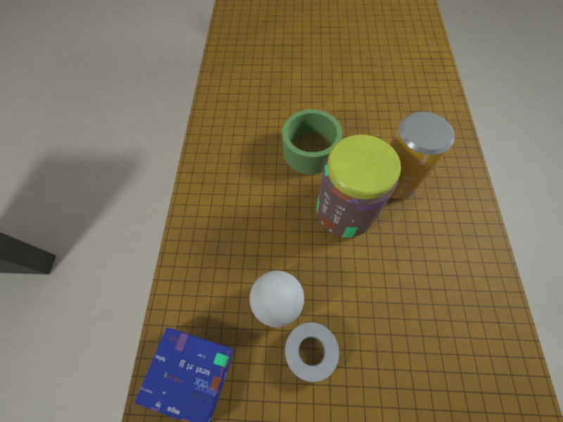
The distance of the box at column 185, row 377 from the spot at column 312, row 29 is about 0.67 metres.
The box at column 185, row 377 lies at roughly 0.34 metres from the camera.
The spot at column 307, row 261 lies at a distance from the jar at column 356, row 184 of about 0.15 metres.
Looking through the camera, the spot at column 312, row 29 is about 0.63 metres away.
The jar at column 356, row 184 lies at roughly 0.32 metres from the camera.
